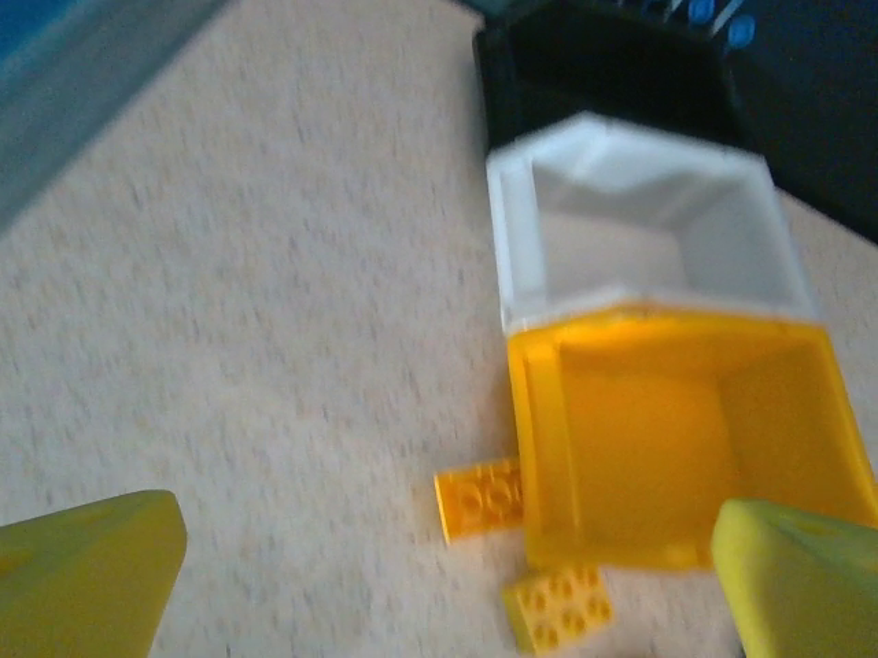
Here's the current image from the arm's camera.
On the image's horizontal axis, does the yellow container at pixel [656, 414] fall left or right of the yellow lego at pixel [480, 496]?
right
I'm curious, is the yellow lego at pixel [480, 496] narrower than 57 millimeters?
yep
